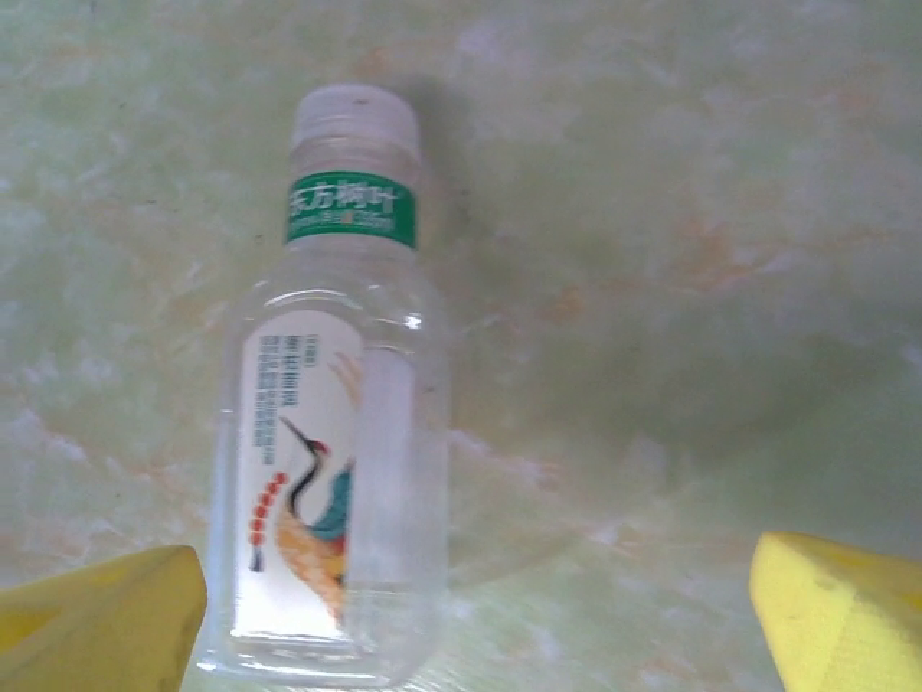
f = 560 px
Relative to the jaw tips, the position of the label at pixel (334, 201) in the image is higher.
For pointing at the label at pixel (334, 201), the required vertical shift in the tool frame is up.
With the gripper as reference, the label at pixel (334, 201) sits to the left.
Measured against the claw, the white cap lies left.
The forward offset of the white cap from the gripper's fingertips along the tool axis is 11.0 centimeters.
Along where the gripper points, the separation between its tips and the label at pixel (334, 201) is 9.0 centimeters.
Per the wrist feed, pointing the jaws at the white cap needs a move up.
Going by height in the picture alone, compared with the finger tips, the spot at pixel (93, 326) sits higher.
